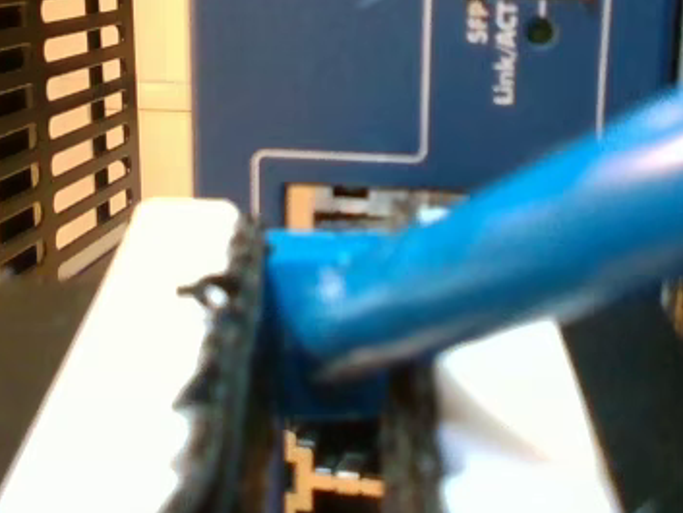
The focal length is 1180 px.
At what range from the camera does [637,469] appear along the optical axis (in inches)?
2.88

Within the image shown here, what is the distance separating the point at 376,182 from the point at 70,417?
41 millimetres

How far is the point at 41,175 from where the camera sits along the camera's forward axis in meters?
0.428

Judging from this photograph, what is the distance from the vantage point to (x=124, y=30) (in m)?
0.503

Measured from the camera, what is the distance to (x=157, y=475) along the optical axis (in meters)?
0.072

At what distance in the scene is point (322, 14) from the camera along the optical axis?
0.343 feet

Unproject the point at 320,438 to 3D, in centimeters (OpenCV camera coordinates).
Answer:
(-0.2, 1.8, 11.7)

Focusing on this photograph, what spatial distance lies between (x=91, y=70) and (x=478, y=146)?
38.7cm

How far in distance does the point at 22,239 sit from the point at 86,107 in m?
0.073

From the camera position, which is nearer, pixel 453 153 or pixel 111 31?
pixel 453 153

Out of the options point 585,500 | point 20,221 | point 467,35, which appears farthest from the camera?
point 20,221

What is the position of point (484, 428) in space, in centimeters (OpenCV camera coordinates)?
(0.9, 1.1, 7.7)

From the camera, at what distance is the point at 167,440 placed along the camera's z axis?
0.075 metres

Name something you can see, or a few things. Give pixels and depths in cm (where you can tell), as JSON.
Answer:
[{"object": "network switch", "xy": [308, 31], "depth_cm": 10.5}, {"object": "bright-blue cable", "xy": [637, 215]}]

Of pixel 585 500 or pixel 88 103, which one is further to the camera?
pixel 88 103

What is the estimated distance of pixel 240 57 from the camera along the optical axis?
10.7 cm

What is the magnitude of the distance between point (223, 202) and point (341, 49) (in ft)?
0.058

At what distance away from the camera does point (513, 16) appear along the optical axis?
102mm
